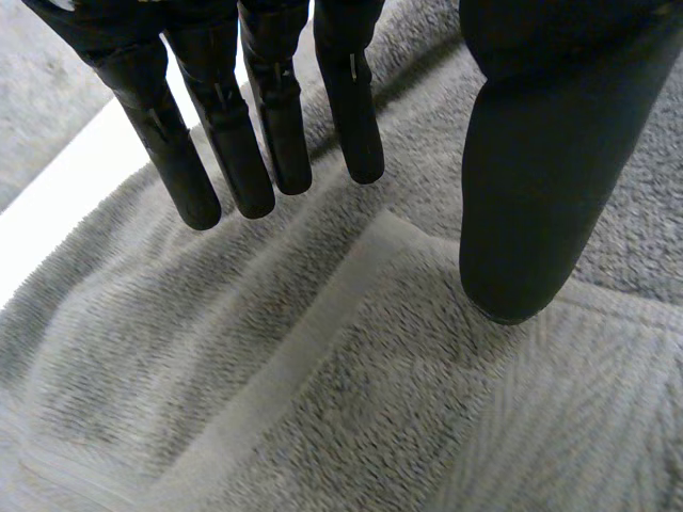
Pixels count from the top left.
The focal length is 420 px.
Distance from camera to the towel at column 321, row 374: does it exceed 300 millimetres? Answer null if you can't see it.
No.

What's the length of the vector from pixel column 177, row 284 to pixel column 422, row 29?
Looks like 162 millimetres.

